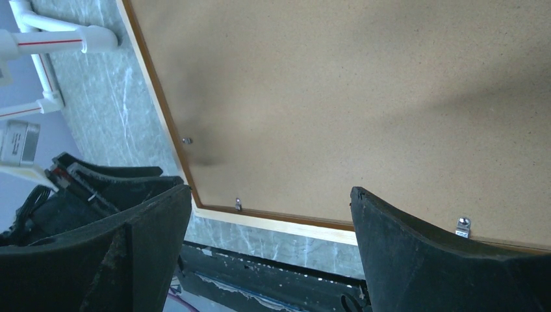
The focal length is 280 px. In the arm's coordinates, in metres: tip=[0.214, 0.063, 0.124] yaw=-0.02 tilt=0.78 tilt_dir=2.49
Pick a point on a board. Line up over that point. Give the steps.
Board: at (327, 95)
Where the gripper would land: (362, 131)
Offset right in the picture ≈ -0.033 m
Offset up in the picture ≈ 0.024 m
Picture right, in the arm's axes = (cos(yaw), sin(yaw)) = (cos(-0.02), sin(-0.02)) = (1.000, -0.020)
Picture up, in the arm's axes = (-sin(yaw), cos(yaw)) = (0.020, 1.000)
Move = offset right · picture right + offset up · picture up = -0.033 · (1.000, -0.020) + 0.024 · (0.020, 1.000) = (-0.033, 0.025) m
Target = tip + move = (0.214, 0.063) + (-0.033, 0.025) = (0.181, 0.088) m
Length of the move = √((-0.033)² + 0.025²) = 0.041 m
Already lined up (within 0.02 m)? 0.041 ≥ 0.02, so no
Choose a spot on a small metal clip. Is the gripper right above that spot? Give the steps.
Small metal clip: at (464, 221)
Where the gripper would land: (362, 131)
Offset right in the picture ≈ 0.085 m
Offset up in the picture ≈ -0.050 m
Picture right, in the arm's axes = (cos(yaw), sin(yaw)) = (cos(-0.02), sin(-0.02)) = (1.000, -0.020)
Picture up, in the arm's axes = (-sin(yaw), cos(yaw)) = (0.020, 1.000)
Move = offset right · picture right + offset up · picture up = 0.085 · (1.000, -0.020) + (-0.050) · (0.020, 1.000) = (0.084, -0.052) m
Target = tip + move = (0.214, 0.063) + (0.084, -0.052) = (0.298, 0.011) m
Length of the move = √(0.084² + (-0.052)²) = 0.099 m
Lined up (within 0.02 m)? 0.099 ≥ 0.02, so no
